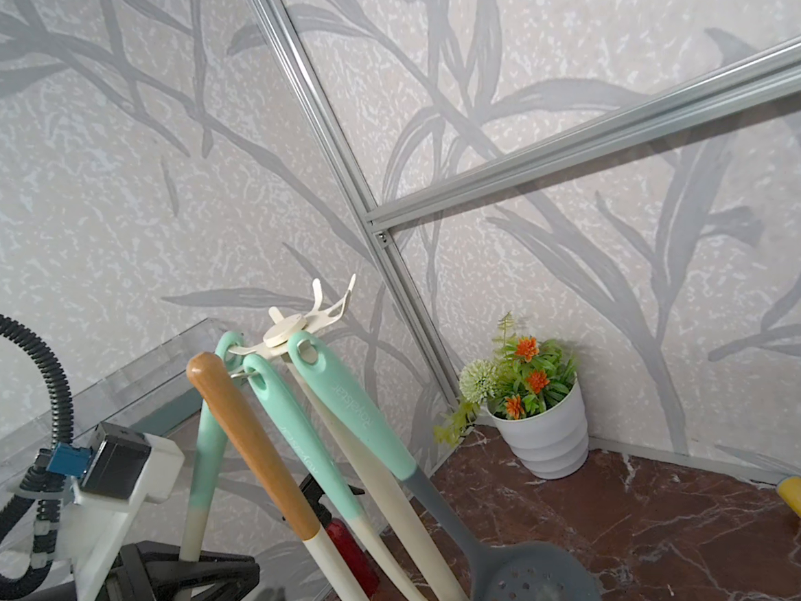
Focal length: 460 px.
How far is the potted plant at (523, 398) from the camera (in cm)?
60.2
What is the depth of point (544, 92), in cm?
48.7
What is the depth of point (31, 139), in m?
0.54
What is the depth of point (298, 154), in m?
0.73
